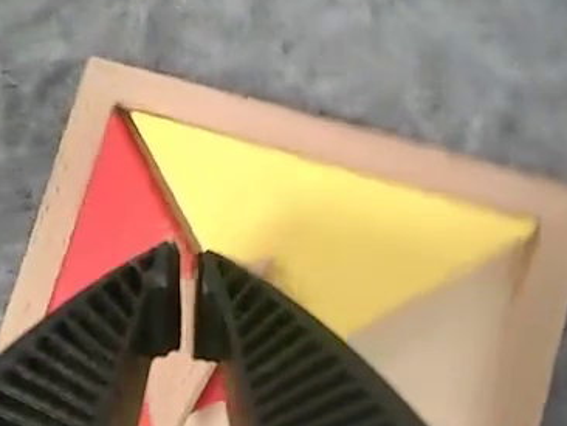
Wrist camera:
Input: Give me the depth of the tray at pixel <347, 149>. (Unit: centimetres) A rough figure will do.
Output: 16
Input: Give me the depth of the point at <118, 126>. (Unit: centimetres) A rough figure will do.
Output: 16
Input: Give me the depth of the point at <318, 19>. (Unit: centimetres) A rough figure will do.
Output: 17
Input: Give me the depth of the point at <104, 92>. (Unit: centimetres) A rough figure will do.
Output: 17
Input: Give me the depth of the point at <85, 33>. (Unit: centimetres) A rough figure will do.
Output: 17
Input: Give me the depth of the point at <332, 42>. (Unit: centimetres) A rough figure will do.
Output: 17
